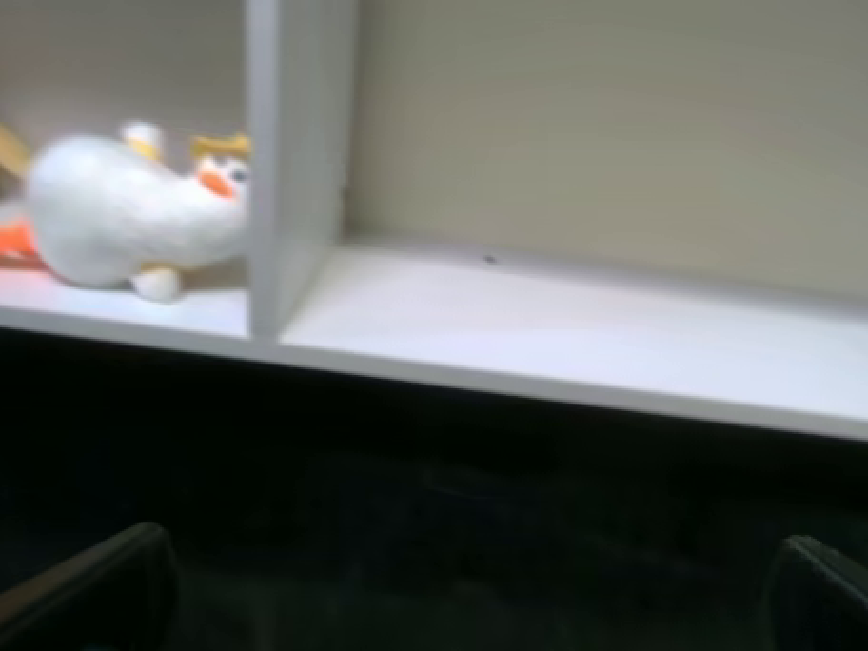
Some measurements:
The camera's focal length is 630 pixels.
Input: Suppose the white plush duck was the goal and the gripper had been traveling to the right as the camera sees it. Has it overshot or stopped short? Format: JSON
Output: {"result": "overshot"}
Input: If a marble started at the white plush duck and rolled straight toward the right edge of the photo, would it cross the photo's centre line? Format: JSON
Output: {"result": "yes"}
